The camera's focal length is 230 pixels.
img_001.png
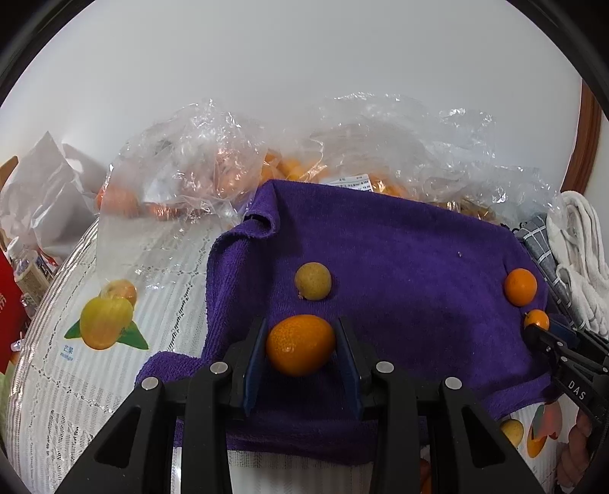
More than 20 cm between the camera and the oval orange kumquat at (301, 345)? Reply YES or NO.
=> NO
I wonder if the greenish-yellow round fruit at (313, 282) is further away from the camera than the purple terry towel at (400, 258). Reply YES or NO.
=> NO
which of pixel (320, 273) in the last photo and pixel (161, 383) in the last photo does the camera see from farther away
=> pixel (320, 273) in the last photo
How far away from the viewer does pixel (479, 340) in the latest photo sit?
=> 14.4 cm
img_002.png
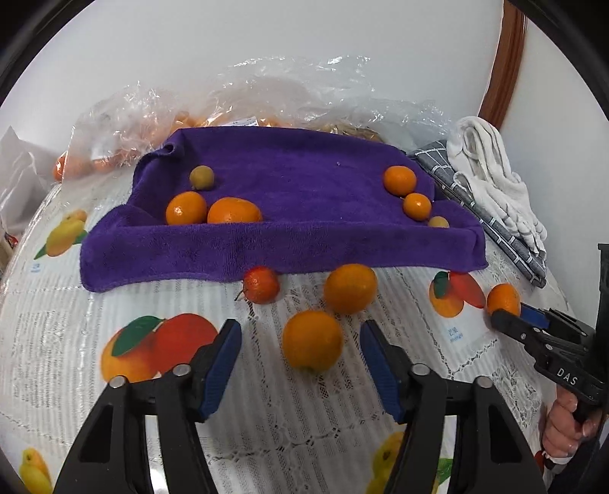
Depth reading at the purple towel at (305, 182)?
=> 24.7 cm
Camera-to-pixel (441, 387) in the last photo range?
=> 6.2 cm
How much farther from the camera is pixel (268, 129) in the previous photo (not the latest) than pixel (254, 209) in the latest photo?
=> 10.6 cm
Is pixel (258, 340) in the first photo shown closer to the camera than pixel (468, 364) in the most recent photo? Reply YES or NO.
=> YES
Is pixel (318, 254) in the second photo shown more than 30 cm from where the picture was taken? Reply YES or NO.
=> NO
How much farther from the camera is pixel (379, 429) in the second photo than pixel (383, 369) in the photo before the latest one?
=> 2.9 cm
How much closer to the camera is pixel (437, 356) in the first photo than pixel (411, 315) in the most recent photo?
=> 2.6 cm
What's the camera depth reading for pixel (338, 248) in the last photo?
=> 16.2 cm
